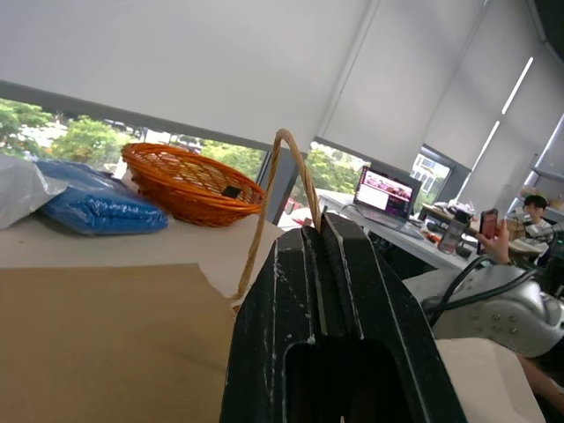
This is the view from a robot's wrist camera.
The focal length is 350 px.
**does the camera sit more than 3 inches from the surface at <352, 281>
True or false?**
False

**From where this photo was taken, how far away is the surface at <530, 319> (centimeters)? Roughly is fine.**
Estimated at 30 centimeters.

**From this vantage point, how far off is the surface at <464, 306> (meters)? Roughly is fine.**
0.32 meters from the camera.

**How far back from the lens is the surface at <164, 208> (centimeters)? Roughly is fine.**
The surface at <164, 208> sits about 57 centimeters away.

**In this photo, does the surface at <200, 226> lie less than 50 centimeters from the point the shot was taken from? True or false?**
False

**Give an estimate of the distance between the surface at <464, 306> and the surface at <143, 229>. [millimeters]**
approx 403 millimeters

